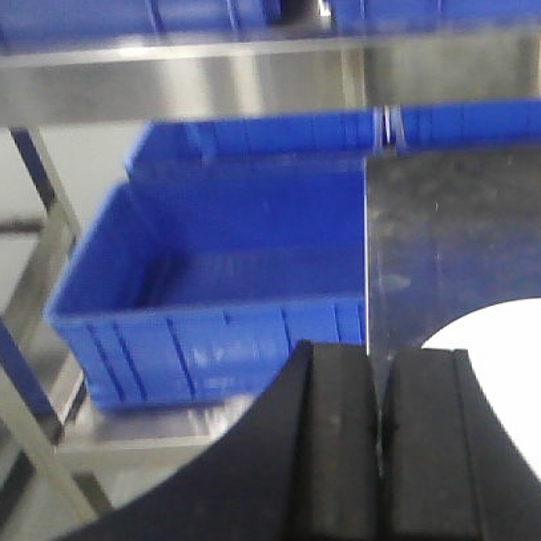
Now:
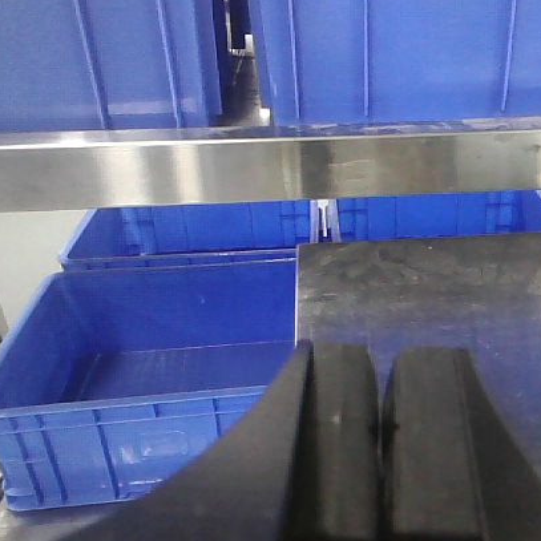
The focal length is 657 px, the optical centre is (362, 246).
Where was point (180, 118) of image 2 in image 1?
[235, 18]
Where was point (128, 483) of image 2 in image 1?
[203, 384]
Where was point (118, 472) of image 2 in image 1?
[193, 374]
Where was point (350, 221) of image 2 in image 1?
[414, 122]
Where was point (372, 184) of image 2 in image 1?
[444, 89]
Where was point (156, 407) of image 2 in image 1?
[226, 313]
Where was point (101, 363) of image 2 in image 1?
[171, 268]
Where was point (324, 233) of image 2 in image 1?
[388, 135]
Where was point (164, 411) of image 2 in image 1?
[234, 317]
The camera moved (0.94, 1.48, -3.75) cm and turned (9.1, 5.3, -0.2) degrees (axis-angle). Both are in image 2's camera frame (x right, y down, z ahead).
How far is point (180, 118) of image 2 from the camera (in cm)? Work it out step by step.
In image 1: (235, 18)
Lens distortion: small
Corrected for the turn = (235, 18) rotated by (-9.1, -5.3, 0.2) degrees = (178, 126)
Shift in y = 126 − 118 = 8 px, too small to triangulate
Depth by eye ≈ 60.5 cm
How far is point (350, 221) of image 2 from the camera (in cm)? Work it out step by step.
In image 1: (414, 122)
Lens distortion: small
Corrected for the turn = (414, 122) rotated by (-9.1, -5.3, 0.2) degrees = (353, 228)
Shift in y = 228 − 221 = 7 px, too small to triangulate
Depth by eye ≈ 125.0 cm
